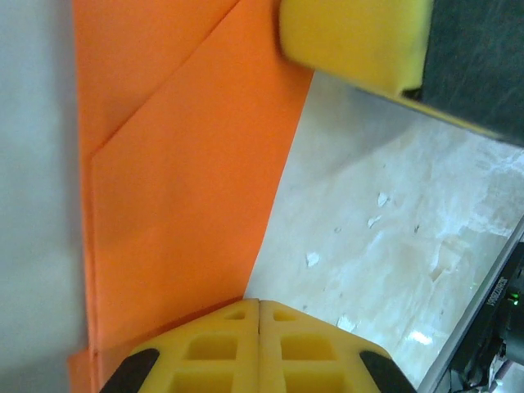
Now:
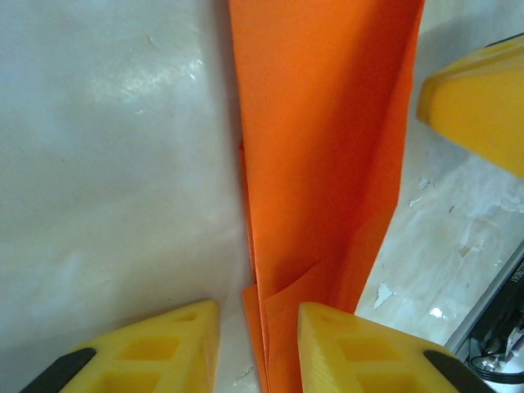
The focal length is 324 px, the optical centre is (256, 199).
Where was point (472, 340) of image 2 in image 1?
[453, 372]
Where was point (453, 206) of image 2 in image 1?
[418, 226]
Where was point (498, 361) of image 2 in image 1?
out of view
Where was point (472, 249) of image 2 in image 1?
[444, 272]
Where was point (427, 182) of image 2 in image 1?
[387, 198]
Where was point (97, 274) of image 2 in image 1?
out of view
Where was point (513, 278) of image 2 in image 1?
[489, 302]
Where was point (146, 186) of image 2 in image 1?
out of view
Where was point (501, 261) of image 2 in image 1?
[475, 284]
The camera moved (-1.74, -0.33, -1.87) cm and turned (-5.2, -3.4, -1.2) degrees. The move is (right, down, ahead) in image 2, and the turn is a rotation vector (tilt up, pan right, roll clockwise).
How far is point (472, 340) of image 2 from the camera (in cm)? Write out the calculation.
Same point in image 1: (453, 372)
Lens distortion: small
With the camera's turn undone = (453, 372) rotated by (5.2, 3.4, 1.2) degrees = (467, 346)
Disparity in y = 346 - 340 = 6 px, too small to triangulate
Estimated depth ≈ 26.6 cm
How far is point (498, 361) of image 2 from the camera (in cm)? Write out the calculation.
Same point in image 1: out of view, so can't triangulate
Estimated depth ≈ 30.9 cm
